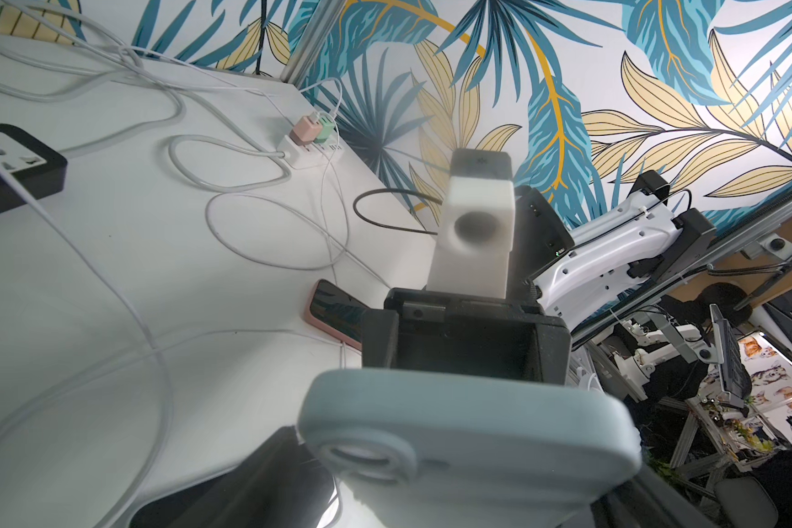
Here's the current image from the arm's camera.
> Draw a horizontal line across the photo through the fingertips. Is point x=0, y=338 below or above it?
Above
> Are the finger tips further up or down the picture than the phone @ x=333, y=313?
Down
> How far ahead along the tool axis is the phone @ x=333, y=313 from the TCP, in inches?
Approximately 11 inches
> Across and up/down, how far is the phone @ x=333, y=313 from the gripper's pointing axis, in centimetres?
Left: 14 centimetres, down: 16 centimetres
